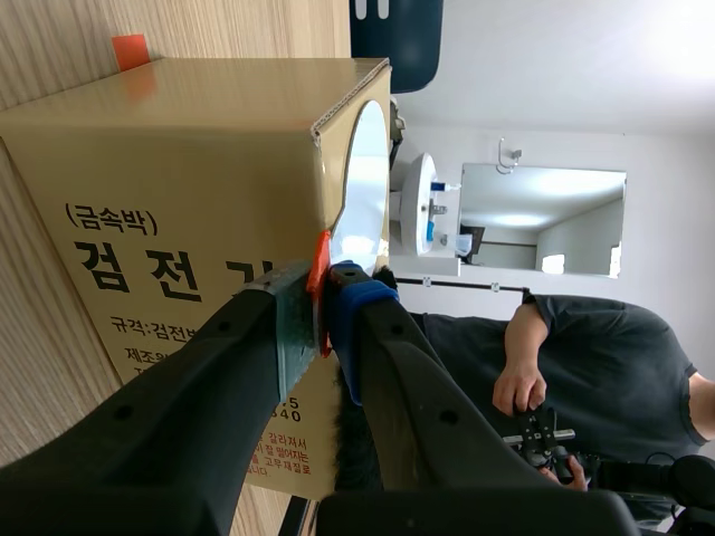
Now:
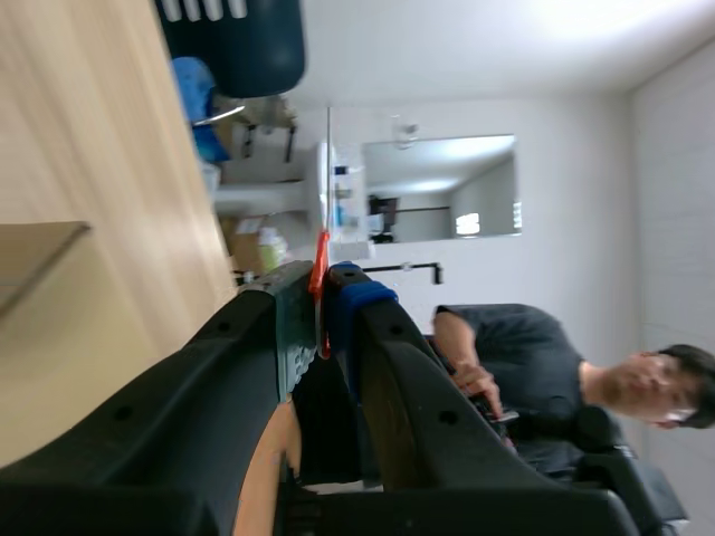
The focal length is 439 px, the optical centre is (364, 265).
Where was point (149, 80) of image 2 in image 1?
[337, 33]
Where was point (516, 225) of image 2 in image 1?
[612, 270]
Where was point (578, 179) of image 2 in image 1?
[692, 228]
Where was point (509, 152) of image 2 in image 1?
[614, 193]
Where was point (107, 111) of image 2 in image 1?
[312, 45]
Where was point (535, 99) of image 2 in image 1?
[654, 139]
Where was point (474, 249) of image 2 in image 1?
[563, 285]
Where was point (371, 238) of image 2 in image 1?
[458, 257]
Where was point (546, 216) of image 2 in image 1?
[649, 262]
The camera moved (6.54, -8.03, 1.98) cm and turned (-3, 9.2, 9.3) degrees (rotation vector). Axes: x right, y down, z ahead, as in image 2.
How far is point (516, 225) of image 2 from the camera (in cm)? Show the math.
Match in image 1: (612, 270)
Lens distortion: small
Without the rotation = (612, 270) rotated by (3, -9.2, -9.3) degrees = (523, 216)
Shift in y = 216 − 225 = -9 px, too small to triangulate
Estimated depth ≈ 273.6 cm
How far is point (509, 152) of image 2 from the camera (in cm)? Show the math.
Match in image 1: (614, 193)
Lens distortion: small
Without the rotation = (614, 193) rotated by (3, -9.2, -9.3) degrees = (515, 143)
Shift in y = 143 − 152 = -9 px, too small to triangulate
Estimated depth ≈ 276.2 cm
